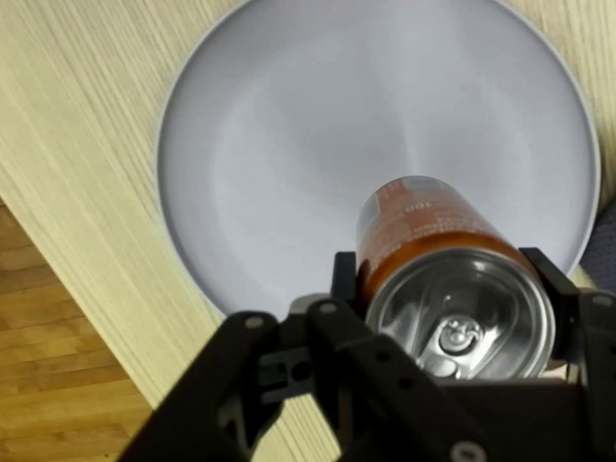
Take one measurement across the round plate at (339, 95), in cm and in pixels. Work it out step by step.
True size ~ 25.0 cm
Edge pixels: (157, 176), (584, 108)
Size in pixels = sqrt((584 - 157)**2 + (176 - 108)**2) = 432 px
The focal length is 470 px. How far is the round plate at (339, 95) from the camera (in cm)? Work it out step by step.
Distance from the camera = focal length * true size / size in pixels = 470 * 25.0 / 432 = 27.2 cm
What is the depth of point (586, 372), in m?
0.088
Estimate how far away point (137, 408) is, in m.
1.447
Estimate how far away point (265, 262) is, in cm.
32.4
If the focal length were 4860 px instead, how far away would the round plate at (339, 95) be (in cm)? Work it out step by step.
Distance from the camera = focal length * true size / size in pixels = 4860 * 25.0 / 432 = 281.2 cm
